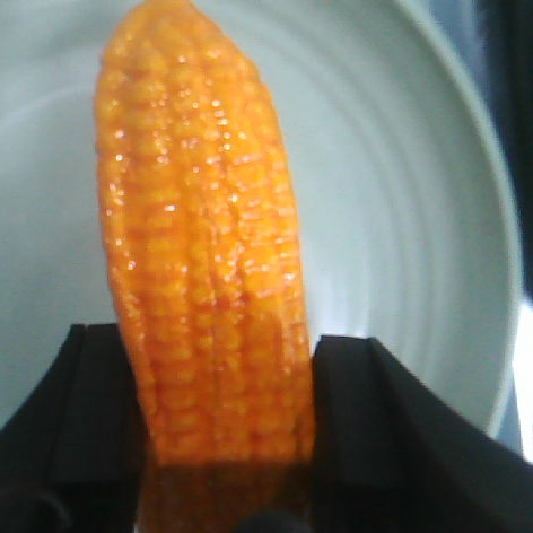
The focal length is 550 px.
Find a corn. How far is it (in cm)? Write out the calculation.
Location: (198, 215)
Edge pixels: (109, 279), (298, 255)
Apparent size = √((298 - 109)² + (279 - 255)²) = 191 px
Real size ≈ 3.4 cm
Distance from the camera = focal length × real size / apparent size = 550 × 3.4 / 191 = 9.8 cm
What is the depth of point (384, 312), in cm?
16.0
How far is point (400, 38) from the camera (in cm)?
13.9
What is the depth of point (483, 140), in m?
0.137
